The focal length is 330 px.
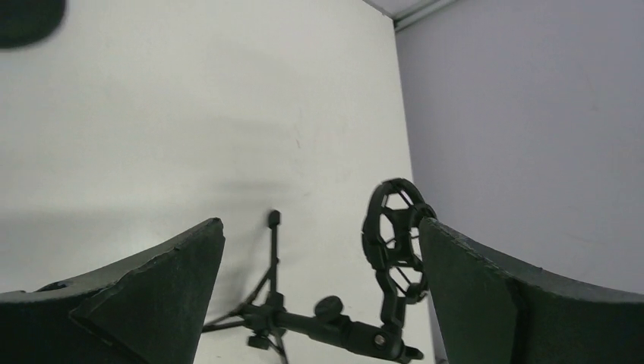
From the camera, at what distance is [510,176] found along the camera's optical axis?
563mm

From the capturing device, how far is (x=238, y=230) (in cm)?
35.6

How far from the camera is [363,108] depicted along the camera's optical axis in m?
0.55

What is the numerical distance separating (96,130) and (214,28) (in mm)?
178

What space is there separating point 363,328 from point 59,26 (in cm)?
33.9

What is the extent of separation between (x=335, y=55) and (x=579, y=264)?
1.653 ft

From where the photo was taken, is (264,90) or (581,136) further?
(581,136)

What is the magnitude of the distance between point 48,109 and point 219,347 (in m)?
0.26

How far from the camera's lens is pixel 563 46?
0.52 meters

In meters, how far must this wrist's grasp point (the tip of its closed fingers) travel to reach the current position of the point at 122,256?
0.21

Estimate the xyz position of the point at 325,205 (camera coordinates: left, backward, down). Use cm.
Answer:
(-0.2, -45.7, 2.8)

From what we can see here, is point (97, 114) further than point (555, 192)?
No

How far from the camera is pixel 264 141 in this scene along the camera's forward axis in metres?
0.40

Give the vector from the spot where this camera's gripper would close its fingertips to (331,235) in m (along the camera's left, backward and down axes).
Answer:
(-0.012, -0.307, 0.051)

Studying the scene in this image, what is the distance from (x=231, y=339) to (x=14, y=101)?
274 mm

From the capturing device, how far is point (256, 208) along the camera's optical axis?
0.38 meters

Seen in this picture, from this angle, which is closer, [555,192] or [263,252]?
[263,252]

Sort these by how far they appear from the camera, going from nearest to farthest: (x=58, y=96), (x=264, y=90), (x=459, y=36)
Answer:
(x=58, y=96) < (x=264, y=90) < (x=459, y=36)

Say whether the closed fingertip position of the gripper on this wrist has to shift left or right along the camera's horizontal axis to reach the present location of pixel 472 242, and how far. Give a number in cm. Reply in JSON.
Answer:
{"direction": "right", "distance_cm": 5.2}

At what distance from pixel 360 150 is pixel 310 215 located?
158 millimetres

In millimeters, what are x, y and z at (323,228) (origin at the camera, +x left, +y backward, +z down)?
(1, -447, 58)

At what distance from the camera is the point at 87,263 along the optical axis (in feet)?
0.84

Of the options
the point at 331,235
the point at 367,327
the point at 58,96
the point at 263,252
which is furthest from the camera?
the point at 331,235

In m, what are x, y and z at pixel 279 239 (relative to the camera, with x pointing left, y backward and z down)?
(0.054, -0.392, 0.064)

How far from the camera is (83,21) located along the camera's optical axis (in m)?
0.28

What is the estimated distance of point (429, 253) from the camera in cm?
13.4

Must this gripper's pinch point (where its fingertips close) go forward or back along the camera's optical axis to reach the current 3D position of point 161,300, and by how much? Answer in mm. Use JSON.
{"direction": "back", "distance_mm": 59}
